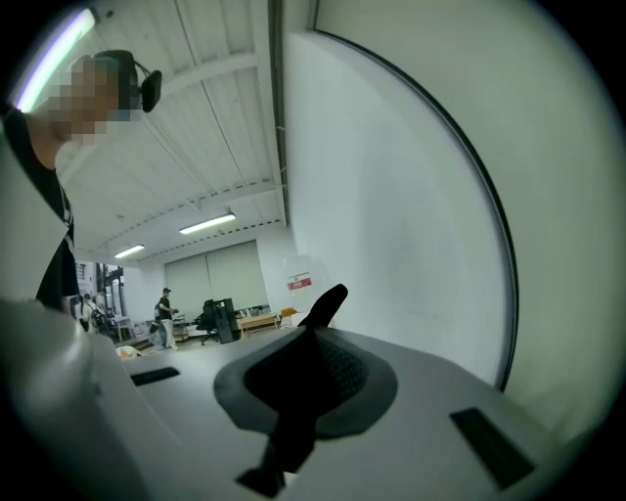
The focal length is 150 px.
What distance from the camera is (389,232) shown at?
0.298 metres

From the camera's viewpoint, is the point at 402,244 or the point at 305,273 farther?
the point at 305,273

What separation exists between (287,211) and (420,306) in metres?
3.492

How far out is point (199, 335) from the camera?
11.180 ft

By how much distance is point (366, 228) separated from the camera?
0.393 m

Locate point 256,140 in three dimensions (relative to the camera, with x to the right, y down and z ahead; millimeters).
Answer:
(-680, -1366, 1492)

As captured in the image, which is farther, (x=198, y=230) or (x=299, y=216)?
(x=198, y=230)

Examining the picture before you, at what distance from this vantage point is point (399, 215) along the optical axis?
0.840 feet

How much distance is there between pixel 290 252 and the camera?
3.967 meters

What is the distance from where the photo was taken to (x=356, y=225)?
0.448 m

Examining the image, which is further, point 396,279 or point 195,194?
point 195,194

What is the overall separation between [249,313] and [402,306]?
4307 millimetres

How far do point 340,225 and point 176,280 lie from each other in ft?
17.664

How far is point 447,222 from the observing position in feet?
0.528

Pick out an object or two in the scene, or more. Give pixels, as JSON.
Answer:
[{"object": "brighter tube", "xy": [55, 55]}]

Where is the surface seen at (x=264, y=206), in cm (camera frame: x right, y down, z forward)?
(-107.5, -101.6, 315.6)

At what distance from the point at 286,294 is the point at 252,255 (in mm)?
1427

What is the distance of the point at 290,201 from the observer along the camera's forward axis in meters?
2.419
